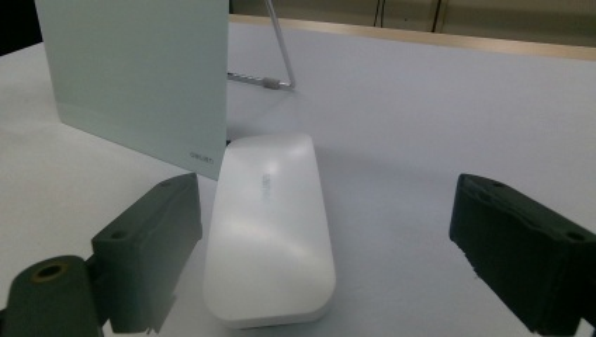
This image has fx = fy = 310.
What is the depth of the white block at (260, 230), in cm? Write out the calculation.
Real span ≈ 6.0 cm
Endpoints: (208, 236), (326, 224)
Apparent span = √((326 − 208)² + (236 − 224)²) = 119 px
Distance = focal length × real span ÷ apparent span = 310 × 6.0 ÷ 119 = 15.6 cm
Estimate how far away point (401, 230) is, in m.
0.178
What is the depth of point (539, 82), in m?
0.299
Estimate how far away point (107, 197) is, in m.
0.219
